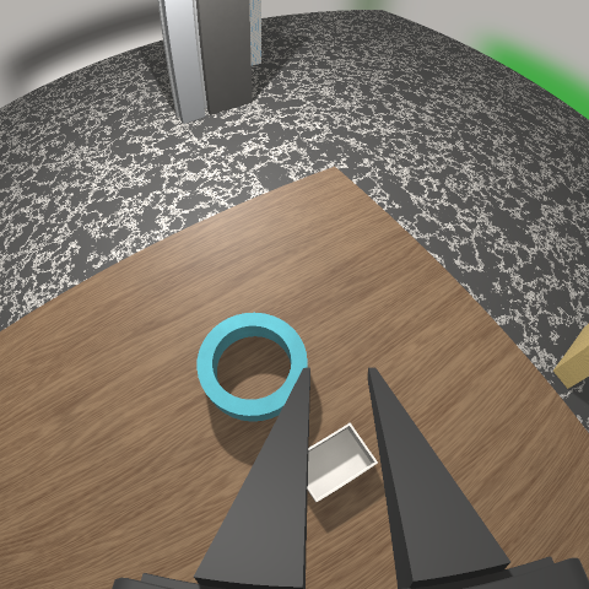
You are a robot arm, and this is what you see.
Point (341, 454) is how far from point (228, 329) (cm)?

16.3cm.

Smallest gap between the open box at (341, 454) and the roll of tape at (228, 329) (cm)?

4.3cm.

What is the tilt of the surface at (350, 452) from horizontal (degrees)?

0°.

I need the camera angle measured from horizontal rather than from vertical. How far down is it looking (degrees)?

57°.

